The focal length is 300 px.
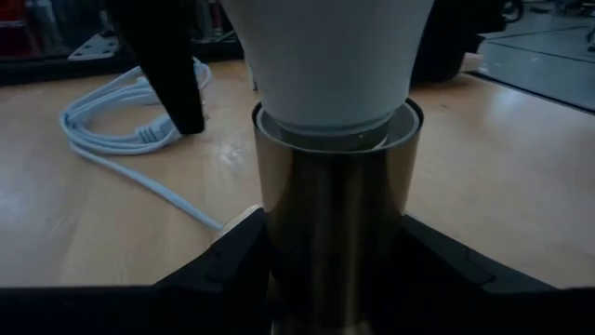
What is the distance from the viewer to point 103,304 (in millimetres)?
35

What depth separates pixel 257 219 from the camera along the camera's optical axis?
9.4 centimetres

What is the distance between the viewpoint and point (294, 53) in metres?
0.05

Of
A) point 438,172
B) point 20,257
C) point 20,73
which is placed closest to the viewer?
point 20,257

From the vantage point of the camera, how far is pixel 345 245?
0.07 m

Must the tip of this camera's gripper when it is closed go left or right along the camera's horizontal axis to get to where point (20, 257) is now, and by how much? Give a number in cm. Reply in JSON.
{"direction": "left", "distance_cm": 15.5}

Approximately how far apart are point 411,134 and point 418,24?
0.067 ft

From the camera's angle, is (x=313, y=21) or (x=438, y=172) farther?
(x=438, y=172)

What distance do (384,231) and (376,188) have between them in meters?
0.01

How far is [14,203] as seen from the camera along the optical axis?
0.19m

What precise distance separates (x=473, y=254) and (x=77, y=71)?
0.51 m

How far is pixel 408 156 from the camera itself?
0.06 m

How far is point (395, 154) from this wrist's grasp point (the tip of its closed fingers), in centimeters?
5.6

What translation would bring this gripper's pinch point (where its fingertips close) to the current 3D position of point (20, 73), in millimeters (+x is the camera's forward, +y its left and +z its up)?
(282, 377, 147)

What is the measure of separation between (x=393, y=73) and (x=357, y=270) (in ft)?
0.15

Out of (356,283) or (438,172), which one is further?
(438,172)

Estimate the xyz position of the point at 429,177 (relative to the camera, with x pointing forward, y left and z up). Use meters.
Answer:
(0.199, -0.086, -0.005)

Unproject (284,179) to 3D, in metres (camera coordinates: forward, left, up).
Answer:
(0.064, 0.003, -0.002)

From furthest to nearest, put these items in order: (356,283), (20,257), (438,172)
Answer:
(438,172) > (20,257) > (356,283)

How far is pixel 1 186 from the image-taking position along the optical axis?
0.21 m

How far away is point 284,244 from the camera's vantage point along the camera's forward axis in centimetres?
7.5

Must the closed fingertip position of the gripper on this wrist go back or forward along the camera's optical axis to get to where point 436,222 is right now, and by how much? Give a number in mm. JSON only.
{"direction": "forward", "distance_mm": 55}

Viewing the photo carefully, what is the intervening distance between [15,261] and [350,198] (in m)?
0.18

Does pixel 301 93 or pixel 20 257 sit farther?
pixel 20 257

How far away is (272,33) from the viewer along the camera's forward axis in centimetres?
4.8

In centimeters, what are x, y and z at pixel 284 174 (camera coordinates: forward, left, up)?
(6.3, 0.3, -0.1)

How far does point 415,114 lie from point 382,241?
31mm
